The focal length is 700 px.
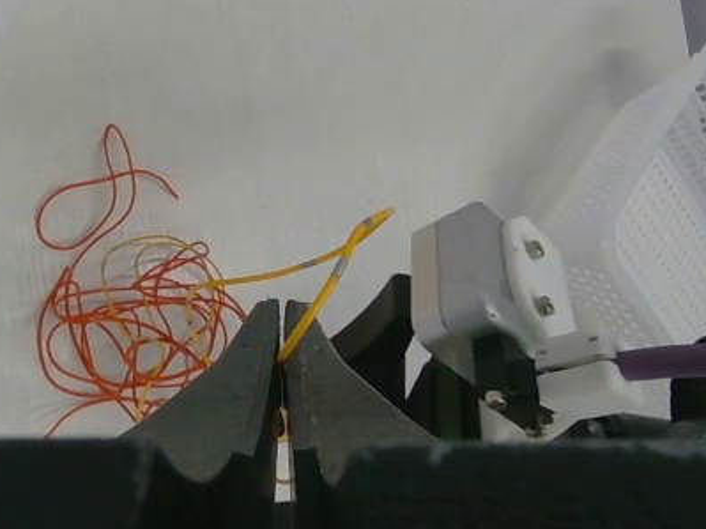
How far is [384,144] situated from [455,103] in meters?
0.080

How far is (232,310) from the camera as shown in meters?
0.441

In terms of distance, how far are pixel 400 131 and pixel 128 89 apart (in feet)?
0.673

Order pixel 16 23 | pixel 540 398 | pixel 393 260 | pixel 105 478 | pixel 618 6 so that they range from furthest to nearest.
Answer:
pixel 618 6 > pixel 393 260 > pixel 16 23 > pixel 540 398 > pixel 105 478

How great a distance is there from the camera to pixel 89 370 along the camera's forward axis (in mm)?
392

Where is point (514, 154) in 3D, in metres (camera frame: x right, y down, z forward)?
(0.128, -0.090, 0.586)

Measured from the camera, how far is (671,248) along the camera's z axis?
68.4 centimetres

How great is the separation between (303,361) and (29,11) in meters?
0.358

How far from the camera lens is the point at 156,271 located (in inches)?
16.34

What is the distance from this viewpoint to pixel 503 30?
58.4cm

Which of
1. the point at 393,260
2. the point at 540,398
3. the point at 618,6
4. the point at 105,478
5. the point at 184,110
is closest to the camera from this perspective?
the point at 105,478

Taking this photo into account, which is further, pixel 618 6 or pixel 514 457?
pixel 618 6

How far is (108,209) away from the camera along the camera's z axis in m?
0.399

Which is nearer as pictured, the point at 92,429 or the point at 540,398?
the point at 540,398

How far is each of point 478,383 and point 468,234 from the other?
0.040m

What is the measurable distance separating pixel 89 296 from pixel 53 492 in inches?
15.27

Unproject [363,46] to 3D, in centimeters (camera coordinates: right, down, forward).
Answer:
(0.5, -15.8, 50.4)

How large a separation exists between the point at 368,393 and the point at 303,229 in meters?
0.382

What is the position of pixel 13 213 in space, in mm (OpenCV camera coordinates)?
(-193, -28, 370)

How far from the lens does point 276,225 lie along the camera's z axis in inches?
18.15

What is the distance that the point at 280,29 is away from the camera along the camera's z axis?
1.529ft

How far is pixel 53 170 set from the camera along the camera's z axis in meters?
0.382

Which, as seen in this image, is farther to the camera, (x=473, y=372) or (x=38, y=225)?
(x=38, y=225)
